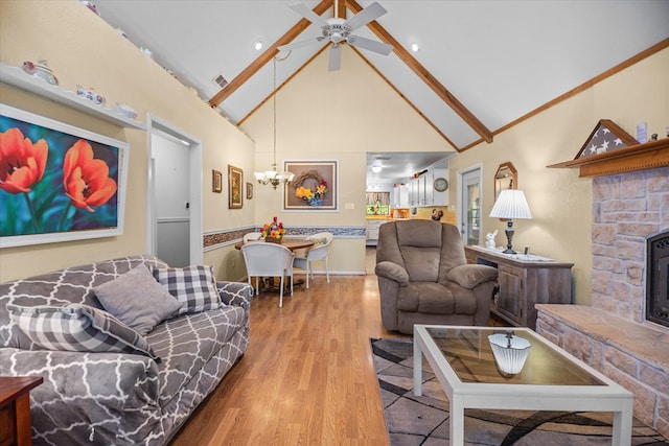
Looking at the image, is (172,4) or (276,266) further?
(276,266)

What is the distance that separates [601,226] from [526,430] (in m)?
1.77

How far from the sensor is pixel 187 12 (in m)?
3.04

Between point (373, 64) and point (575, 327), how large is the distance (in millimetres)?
5075

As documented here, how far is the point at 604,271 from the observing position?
253cm

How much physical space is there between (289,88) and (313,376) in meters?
5.21

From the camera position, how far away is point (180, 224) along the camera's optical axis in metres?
5.11

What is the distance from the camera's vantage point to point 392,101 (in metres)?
6.01

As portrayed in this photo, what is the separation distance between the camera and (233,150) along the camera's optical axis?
5129 millimetres

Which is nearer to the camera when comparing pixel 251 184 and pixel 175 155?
pixel 175 155

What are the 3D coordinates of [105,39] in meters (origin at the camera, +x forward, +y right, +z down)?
(2.36, -1.68, -1.34)

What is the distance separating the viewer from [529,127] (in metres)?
3.74

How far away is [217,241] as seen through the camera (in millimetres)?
4473

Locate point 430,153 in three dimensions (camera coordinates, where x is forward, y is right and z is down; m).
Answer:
(6.22, 1.85, -1.35)

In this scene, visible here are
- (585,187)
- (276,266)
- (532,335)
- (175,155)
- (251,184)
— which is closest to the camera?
(532,335)

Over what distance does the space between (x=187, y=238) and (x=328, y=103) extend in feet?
11.4

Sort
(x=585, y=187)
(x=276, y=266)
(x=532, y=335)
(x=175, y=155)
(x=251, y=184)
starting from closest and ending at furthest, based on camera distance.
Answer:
(x=532, y=335)
(x=585, y=187)
(x=276, y=266)
(x=175, y=155)
(x=251, y=184)

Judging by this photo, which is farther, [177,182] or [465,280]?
[177,182]

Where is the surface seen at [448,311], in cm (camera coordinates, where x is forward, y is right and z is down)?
(291, 103, 80)

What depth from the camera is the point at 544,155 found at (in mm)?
3482

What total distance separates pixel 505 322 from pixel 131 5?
15.0 feet

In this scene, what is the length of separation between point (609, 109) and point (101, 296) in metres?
3.87

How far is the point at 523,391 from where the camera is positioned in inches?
53.4
